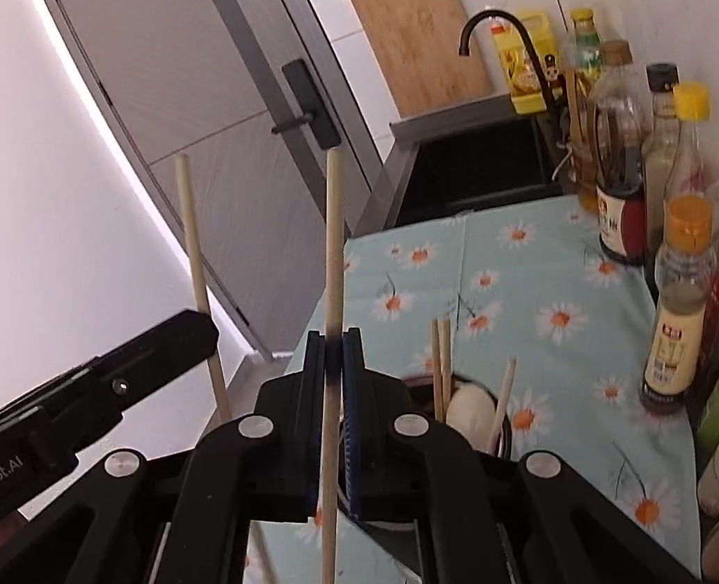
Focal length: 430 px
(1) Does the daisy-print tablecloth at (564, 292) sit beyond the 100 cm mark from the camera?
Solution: no
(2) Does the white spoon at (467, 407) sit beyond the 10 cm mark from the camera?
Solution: yes
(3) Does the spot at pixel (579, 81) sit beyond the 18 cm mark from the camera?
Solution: yes
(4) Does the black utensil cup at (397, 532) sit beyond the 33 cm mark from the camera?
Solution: no
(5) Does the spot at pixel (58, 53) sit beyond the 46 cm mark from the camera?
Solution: yes
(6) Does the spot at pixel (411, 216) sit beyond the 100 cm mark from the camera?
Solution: no
